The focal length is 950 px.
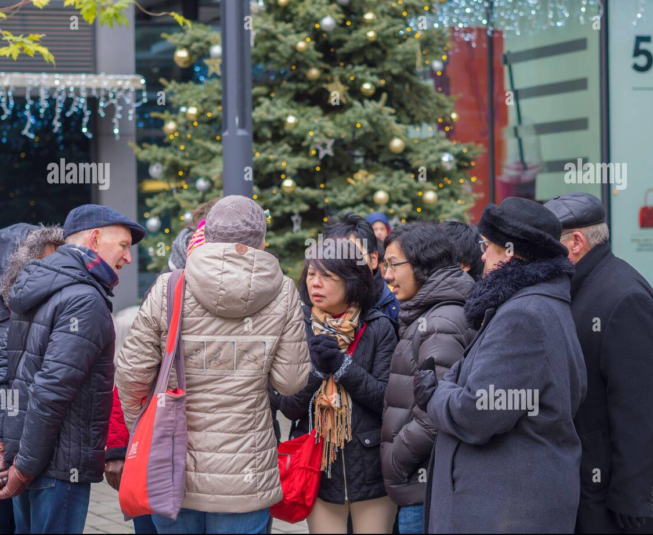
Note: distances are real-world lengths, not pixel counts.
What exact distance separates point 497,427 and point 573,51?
11.6m

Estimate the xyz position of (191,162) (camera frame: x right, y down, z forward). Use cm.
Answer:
(-147, -115, 1040)

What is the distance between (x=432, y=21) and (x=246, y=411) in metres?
12.2

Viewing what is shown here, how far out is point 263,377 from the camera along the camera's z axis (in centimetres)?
345

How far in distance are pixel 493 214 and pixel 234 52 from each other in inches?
162

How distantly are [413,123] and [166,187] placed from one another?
2853 millimetres

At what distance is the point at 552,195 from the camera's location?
13.5 metres

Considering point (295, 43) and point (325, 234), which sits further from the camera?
point (295, 43)

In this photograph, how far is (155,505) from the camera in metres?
3.29

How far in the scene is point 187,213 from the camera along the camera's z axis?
9.99m

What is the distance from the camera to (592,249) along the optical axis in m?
3.63

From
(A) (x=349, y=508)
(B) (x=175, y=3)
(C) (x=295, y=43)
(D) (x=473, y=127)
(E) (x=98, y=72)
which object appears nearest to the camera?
(A) (x=349, y=508)

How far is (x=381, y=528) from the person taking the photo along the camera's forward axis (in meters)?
4.05

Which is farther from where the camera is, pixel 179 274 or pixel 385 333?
pixel 385 333

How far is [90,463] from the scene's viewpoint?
3.84 meters

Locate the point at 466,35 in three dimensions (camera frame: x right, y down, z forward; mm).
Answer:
(2177, -3617, 14758)

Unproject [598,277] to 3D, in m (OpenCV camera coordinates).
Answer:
(1.02, 0.04, 3.56)

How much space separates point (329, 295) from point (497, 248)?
97cm

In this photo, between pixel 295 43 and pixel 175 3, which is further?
pixel 175 3

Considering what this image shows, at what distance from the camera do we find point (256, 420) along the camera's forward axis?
135 inches

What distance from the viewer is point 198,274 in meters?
3.32

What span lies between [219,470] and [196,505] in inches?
6.0

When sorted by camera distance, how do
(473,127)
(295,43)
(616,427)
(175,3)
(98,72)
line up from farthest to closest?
1. (175,3)
2. (473,127)
3. (98,72)
4. (295,43)
5. (616,427)
